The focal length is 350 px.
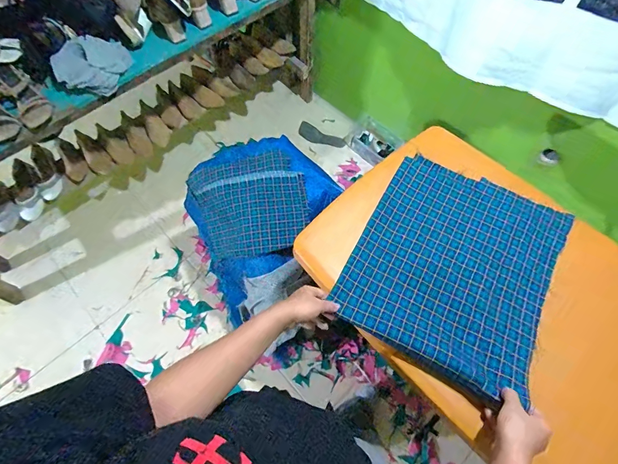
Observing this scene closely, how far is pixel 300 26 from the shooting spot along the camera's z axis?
1.443m

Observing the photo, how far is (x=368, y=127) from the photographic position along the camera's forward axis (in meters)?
1.655

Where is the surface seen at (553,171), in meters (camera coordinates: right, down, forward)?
(0.808, -0.200, 1.148)

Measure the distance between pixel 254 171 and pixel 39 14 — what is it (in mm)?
709

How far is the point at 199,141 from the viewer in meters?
1.705

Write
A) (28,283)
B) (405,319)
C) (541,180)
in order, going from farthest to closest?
1. (28,283)
2. (541,180)
3. (405,319)

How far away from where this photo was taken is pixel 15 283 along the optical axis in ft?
4.271

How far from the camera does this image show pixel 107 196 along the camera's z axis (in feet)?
5.092

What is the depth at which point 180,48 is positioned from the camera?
3.558 feet

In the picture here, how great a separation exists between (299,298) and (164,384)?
0.721 ft

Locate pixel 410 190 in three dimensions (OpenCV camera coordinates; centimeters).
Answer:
(20.9, -8.5, 71.5)

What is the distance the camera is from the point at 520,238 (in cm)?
67.3

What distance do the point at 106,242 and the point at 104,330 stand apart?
0.358 metres

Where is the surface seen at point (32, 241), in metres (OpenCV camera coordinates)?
(-1.112, 0.039, 1.397)

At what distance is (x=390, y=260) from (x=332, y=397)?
2.480ft

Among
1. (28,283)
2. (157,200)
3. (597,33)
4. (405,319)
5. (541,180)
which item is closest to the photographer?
(405,319)

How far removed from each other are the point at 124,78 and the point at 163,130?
38.3 cm

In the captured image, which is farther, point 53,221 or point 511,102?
point 53,221

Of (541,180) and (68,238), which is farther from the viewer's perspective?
(68,238)

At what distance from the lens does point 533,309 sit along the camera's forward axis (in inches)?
23.99

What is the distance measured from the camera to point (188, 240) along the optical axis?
1439 millimetres

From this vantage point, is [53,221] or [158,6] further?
[53,221]

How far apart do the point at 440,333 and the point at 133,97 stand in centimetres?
139.6
